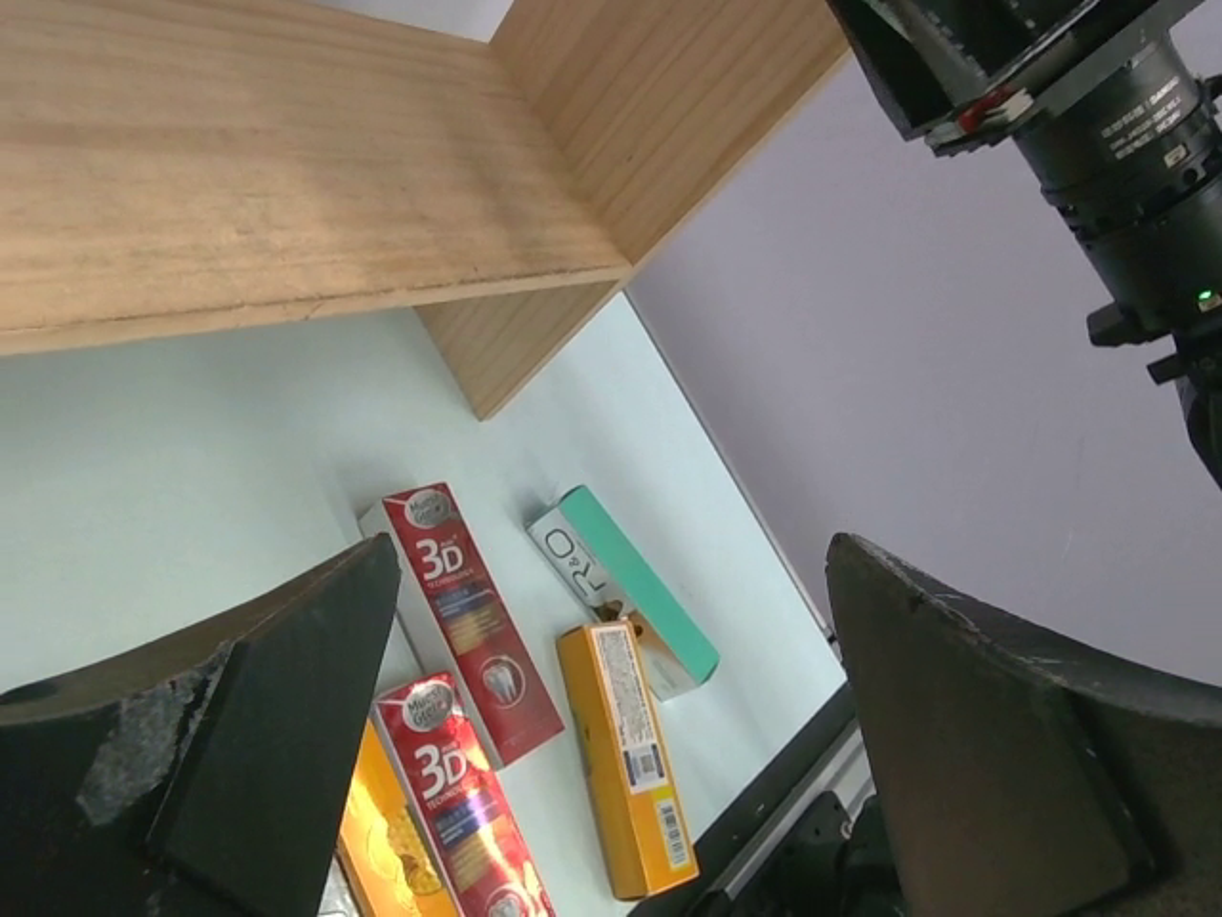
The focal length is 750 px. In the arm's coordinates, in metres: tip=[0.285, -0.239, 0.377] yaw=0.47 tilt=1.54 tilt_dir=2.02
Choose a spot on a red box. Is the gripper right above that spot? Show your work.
Red box: at (461, 629)
Where the gripper would land: (190, 844)
Offset right in the picture ≈ 0.116 m
Offset up in the picture ≈ 0.138 m
Picture right, in the arm's axes = (cos(yaw), sin(yaw)) = (cos(0.47), sin(0.47)) = (0.892, 0.453)
Picture up, in the arm's axes = (-sin(yaw), cos(yaw)) = (-0.453, 0.892)
Move = offset right × picture right + offset up × picture up = 0.116 × (0.892, 0.453) + 0.138 × (-0.453, 0.892) = (0.041, 0.176) m
Target = tip + move = (0.285, -0.239) + (0.041, 0.176) = (0.326, -0.063) m
Distance to move = √(0.041² + 0.176²) = 0.181 m
Lined up (within 0.02 m)? 0.181 ≥ 0.02, so no
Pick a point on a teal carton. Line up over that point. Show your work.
Teal carton: at (583, 543)
Where the gripper would land: (190, 844)
Offset right in the picture ≈ 0.208 m
Offset up in the picture ≈ 0.234 m
Picture right, in the arm's axes = (cos(yaw), sin(yaw)) = (cos(0.47), sin(0.47)) = (0.892, 0.453)
Picture up, in the arm's axes = (-sin(yaw), cos(yaw)) = (-0.453, 0.892)
Move = offset right × picture right + offset up × picture up = 0.208 × (0.892, 0.453) + 0.234 × (-0.453, 0.892) = (0.080, 0.303) m
Target = tip + move = (0.285, -0.239) + (0.080, 0.303) = (0.365, 0.064) m
Distance to move = √(0.080² + 0.303²) = 0.313 m
Lined up before moving (within 0.02 m)? 0.313 ≥ 0.02, so no
